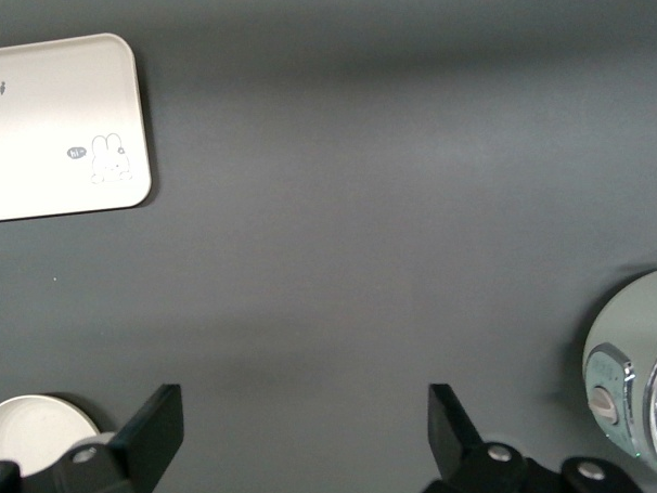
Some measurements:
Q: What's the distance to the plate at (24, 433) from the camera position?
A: about 61.1 centimetres
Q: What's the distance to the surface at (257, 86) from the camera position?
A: about 53.5 centimetres
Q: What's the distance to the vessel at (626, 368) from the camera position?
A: about 43.4 centimetres
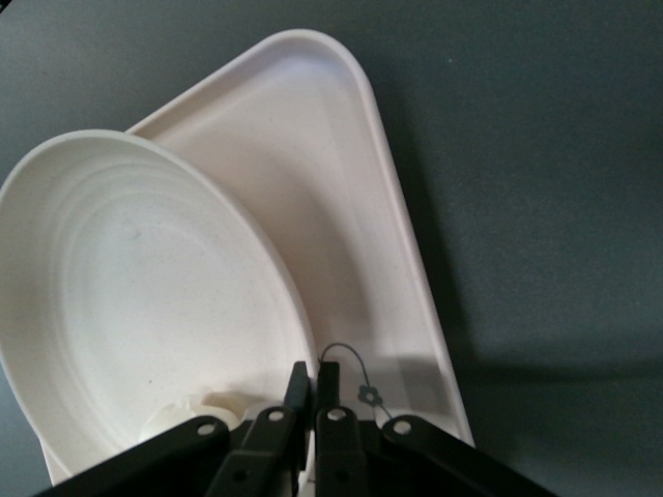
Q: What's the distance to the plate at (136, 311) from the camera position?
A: about 22.8 centimetres
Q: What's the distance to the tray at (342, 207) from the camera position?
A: about 17.5 centimetres
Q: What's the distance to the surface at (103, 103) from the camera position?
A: about 22.0 centimetres
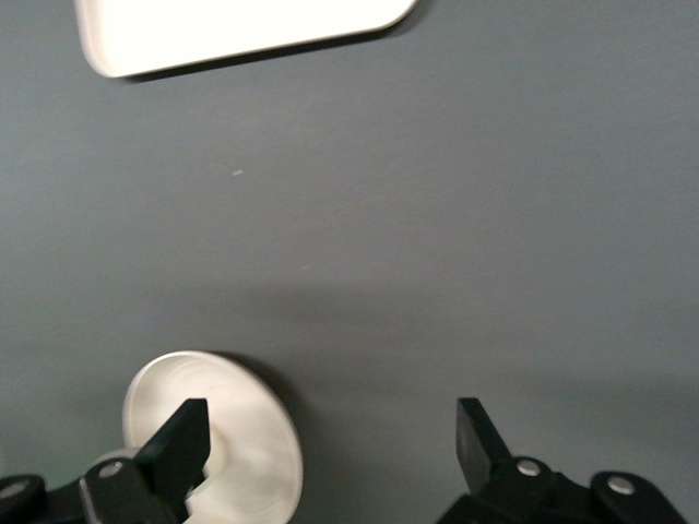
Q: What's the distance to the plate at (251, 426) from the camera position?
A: about 40.4 centimetres
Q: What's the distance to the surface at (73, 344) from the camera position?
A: about 47.3 centimetres
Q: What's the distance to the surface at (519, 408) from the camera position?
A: about 32.3 centimetres
